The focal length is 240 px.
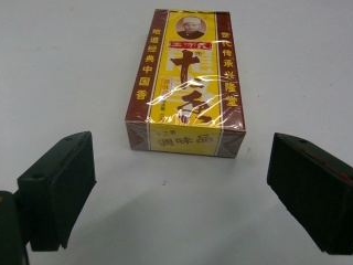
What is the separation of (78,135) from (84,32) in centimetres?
15.7

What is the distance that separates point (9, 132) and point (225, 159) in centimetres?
13.0

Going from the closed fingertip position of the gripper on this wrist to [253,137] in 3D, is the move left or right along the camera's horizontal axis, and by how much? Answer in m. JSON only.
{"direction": "right", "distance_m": 0.044}

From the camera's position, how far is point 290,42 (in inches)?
8.14

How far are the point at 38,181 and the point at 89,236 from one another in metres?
0.057

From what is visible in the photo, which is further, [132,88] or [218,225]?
[132,88]

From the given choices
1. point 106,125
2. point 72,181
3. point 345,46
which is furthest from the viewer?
point 345,46

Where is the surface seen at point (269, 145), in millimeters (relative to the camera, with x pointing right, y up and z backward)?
(53, -7, -142)

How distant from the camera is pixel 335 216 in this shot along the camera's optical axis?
0.069 m

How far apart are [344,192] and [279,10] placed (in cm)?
22.7

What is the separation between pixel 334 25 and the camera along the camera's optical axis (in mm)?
225

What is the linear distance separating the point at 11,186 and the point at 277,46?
8.35 inches

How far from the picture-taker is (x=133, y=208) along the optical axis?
0.377 feet

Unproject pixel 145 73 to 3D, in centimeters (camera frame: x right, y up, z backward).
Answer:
(-1.9, 3.4, -13.9)

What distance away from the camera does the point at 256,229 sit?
112 millimetres

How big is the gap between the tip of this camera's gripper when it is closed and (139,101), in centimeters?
3.3

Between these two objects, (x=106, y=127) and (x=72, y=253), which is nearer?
(x=72, y=253)

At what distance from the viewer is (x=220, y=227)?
112mm

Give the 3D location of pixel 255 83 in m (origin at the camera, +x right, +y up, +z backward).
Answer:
(0.055, 0.035, -0.173)

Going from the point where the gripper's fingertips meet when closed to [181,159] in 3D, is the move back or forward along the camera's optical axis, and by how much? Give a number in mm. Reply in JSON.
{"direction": "forward", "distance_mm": 19}

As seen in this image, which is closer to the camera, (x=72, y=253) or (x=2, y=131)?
(x=72, y=253)

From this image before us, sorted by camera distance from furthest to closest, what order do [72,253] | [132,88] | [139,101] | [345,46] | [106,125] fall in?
[345,46], [132,88], [106,125], [139,101], [72,253]

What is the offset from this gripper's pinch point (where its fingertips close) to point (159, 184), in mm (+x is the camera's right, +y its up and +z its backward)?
(-10, -19, -9)

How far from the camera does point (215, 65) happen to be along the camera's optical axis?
0.478 feet

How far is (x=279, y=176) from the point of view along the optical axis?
93mm

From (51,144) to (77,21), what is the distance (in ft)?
0.472

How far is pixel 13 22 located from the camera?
0.218 m
